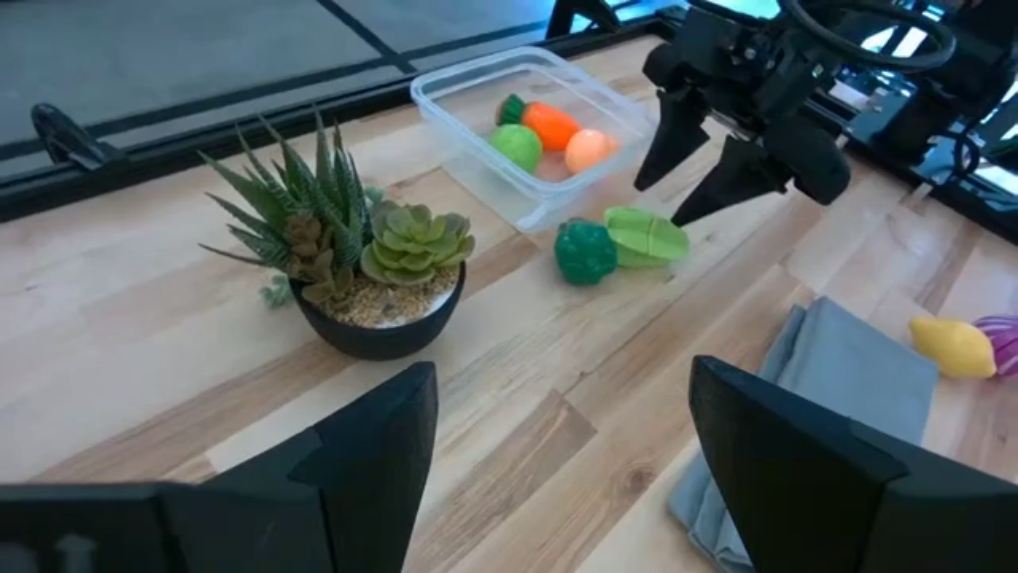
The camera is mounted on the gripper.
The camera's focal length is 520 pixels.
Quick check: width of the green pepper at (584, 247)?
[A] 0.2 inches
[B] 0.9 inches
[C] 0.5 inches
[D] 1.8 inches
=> [D]
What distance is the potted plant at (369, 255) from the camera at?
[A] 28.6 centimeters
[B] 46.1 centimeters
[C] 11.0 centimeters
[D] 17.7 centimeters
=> [A]
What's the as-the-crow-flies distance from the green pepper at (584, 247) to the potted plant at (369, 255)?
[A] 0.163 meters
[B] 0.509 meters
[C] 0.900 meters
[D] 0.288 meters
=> [A]
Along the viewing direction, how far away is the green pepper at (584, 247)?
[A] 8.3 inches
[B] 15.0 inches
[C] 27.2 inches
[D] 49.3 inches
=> [B]
